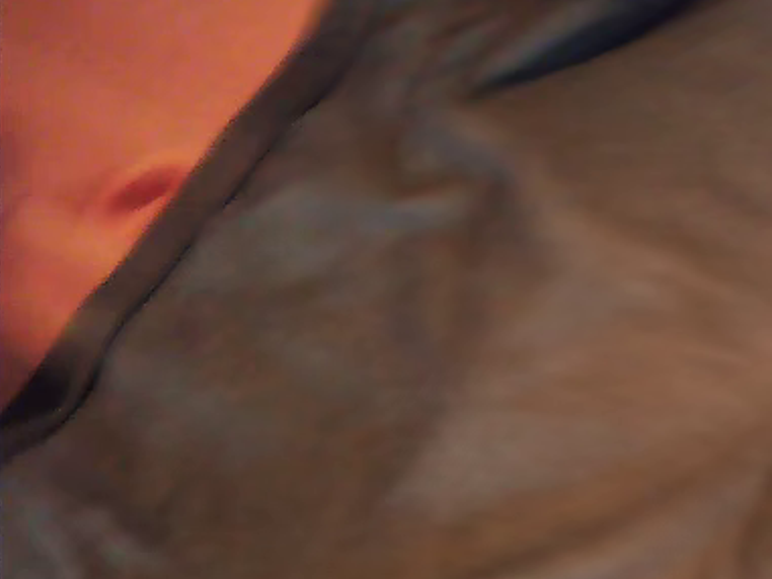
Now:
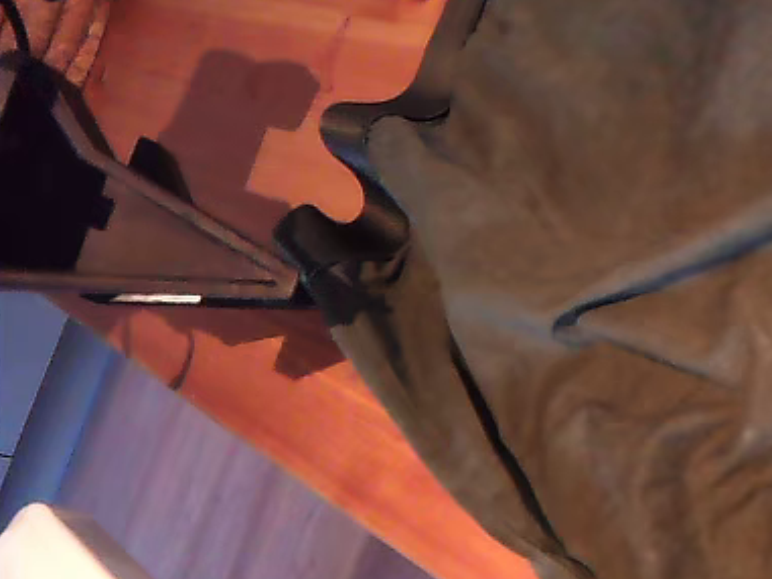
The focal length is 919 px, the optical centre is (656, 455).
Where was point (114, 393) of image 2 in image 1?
out of view
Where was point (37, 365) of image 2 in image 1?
out of view
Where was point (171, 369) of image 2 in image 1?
out of view
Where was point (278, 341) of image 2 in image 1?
out of view
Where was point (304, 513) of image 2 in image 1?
out of view
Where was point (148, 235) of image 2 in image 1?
out of view
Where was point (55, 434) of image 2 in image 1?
out of view
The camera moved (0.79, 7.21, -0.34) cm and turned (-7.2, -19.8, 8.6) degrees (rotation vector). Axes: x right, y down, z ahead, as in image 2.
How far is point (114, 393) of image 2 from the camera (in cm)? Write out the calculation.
Same point in image 1: out of view, so can't triangulate
Depth ≈ 202.1 cm
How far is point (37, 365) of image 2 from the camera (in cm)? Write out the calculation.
Same point in image 1: out of view, so can't triangulate
Depth ≈ 189.7 cm
